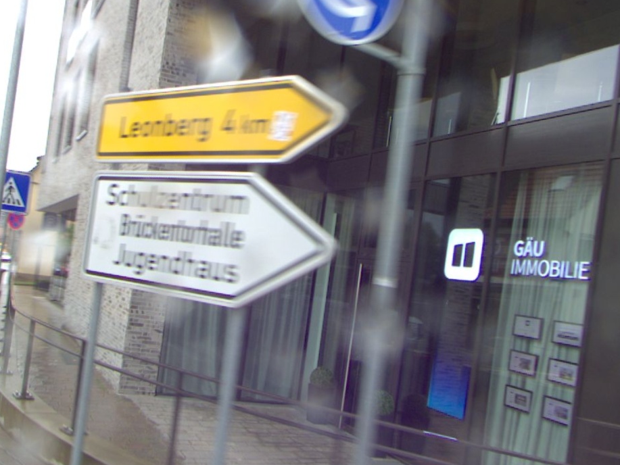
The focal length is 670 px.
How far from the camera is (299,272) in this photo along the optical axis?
10.3 feet

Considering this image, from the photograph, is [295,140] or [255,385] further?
[255,385]

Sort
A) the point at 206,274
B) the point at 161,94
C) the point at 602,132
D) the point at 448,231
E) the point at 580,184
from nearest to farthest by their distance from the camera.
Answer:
the point at 206,274
the point at 161,94
the point at 602,132
the point at 580,184
the point at 448,231

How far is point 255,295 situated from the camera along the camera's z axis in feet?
10.6

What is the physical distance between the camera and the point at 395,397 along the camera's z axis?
896cm

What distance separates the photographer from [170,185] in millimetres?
3629

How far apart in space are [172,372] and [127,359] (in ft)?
2.89

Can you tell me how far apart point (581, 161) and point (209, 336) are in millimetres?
5994

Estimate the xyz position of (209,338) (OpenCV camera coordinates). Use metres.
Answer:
(-1.64, 1.67, 10.70)

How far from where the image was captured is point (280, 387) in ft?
36.9

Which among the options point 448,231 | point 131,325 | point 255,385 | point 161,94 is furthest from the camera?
point 448,231

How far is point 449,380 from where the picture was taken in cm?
1244

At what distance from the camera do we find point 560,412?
1282 centimetres

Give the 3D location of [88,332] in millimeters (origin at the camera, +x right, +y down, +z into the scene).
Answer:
(-4481, 1946, 12888)

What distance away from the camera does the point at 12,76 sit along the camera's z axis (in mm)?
7816

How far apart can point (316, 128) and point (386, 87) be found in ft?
1.16

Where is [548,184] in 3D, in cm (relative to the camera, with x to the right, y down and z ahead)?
(252, -49, 785)

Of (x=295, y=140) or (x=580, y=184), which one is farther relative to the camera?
(x=580, y=184)

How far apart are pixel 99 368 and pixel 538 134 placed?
7837mm

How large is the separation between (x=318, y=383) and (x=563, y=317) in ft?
12.7

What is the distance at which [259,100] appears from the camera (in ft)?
11.1

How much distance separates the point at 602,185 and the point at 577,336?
146cm

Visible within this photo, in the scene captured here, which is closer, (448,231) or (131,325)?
(131,325)
